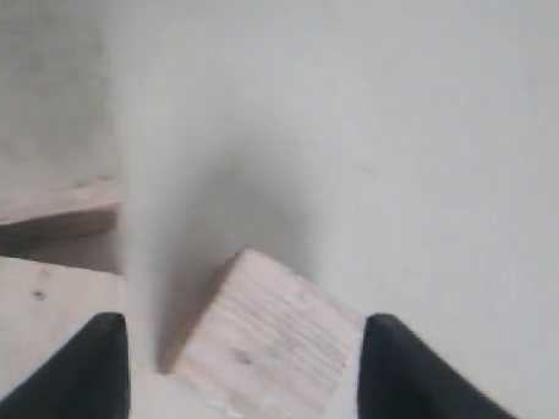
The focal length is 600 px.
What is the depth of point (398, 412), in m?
0.095
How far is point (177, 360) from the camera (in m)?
0.187
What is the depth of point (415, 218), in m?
0.270
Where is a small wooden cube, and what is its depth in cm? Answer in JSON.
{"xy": [269, 358], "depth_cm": 19.2}
